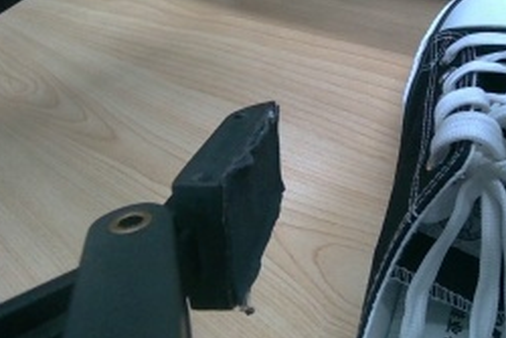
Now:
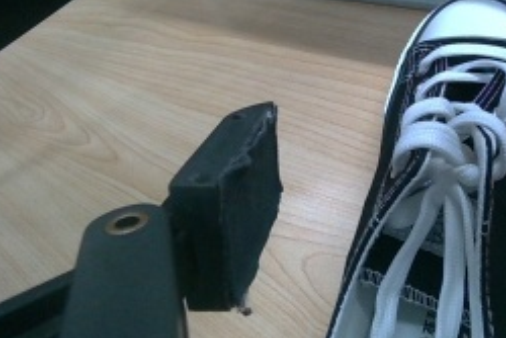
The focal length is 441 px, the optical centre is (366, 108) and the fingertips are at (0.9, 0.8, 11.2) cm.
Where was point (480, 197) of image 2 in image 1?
out of view
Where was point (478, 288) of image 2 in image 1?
out of view
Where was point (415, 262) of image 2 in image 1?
[445, 259]
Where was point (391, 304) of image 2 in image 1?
[421, 303]
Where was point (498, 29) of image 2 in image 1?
out of view
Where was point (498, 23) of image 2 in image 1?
out of view
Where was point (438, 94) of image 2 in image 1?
[470, 84]
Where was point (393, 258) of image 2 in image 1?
[425, 255]
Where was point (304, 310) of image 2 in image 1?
[316, 303]
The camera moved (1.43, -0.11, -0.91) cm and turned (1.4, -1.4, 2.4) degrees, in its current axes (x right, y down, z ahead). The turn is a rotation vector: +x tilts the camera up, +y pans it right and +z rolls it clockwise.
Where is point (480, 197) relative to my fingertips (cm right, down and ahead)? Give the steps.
In image 1: out of view, so can't triangulate
Estimated depth ≈ 12.4 cm
Right of the camera = (x − centre x) × depth ÷ focal length = (480 − 366) × 12.4 ÷ 441 = 3.2 cm
Down from the camera = (y − centre y) × depth ÷ focal length = (197 − 108) × 12.4 ÷ 441 = 2.5 cm
Offset = (right, down, depth) − fingertips = (3.2, 2.5, 12.4) − (0.9, 0.8, 11.2) = (2.3, 1.7, 1.2) cm
Between the fingers? no
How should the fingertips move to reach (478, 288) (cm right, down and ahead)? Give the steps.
In image 1: out of view, so can't triangulate
Estimated depth ≈ 12.6 cm
Right of the camera = (x − centre x) × depth ÷ focal length = (478 − 366) × 12.6 ÷ 441 = 3.2 cm
Down from the camera = (y − centre y) × depth ÷ focal length = (288 − 108) × 12.6 ÷ 441 = 5.1 cm
Offset = (right, down, depth) − fingertips = (3.2, 5.1, 12.6) − (0.9, 0.8, 11.2) = (2.3, 4.3, 1.4) cm
Between the fingers? no
